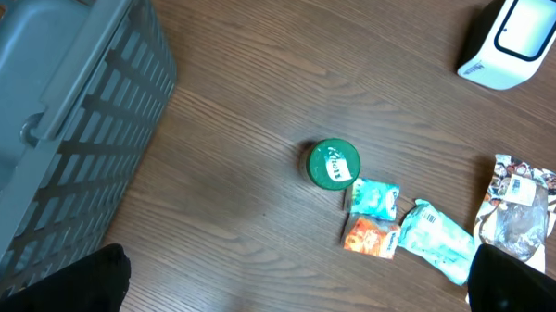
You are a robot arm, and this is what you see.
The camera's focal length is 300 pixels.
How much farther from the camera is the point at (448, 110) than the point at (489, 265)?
39.2 centimeters
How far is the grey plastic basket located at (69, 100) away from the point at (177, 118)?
28.2 centimeters
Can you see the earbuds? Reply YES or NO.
NO
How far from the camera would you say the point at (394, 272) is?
45.8 centimeters
